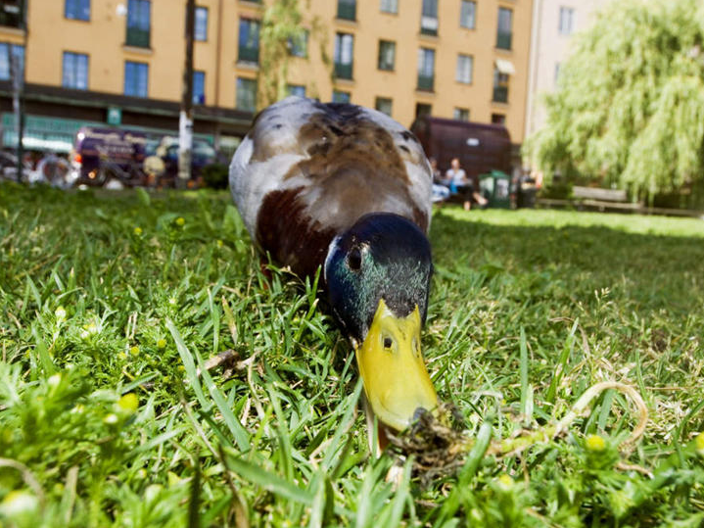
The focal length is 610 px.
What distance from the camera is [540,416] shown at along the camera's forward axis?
1.18 metres

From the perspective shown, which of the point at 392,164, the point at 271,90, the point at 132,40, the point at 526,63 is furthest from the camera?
the point at 526,63

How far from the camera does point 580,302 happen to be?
2.16 m

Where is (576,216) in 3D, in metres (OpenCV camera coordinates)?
(3.87, -0.81, 10.55)

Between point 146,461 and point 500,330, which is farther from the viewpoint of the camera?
point 500,330

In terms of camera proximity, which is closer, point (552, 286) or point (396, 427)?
point (396, 427)

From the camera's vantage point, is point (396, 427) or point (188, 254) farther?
point (188, 254)

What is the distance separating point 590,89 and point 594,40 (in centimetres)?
163

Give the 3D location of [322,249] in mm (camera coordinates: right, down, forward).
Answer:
(-77, -39, 1610)

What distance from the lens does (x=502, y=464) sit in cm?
100

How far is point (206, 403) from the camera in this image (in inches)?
45.4

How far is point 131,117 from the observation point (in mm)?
23506

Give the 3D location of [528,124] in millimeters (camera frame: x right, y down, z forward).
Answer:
(8231, -6494, 28521)

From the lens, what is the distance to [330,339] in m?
1.49

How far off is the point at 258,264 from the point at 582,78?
19.2 m

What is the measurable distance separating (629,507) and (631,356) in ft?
3.14

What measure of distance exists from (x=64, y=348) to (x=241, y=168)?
3.56 feet

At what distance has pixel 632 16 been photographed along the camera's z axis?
18051 mm

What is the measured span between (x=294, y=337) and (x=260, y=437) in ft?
1.69

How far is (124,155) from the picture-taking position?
1594 centimetres

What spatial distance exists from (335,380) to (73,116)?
2423 cm

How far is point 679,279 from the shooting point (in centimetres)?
327

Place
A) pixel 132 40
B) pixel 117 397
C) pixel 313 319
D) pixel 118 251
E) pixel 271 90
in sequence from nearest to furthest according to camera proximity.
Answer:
pixel 117 397
pixel 313 319
pixel 118 251
pixel 271 90
pixel 132 40
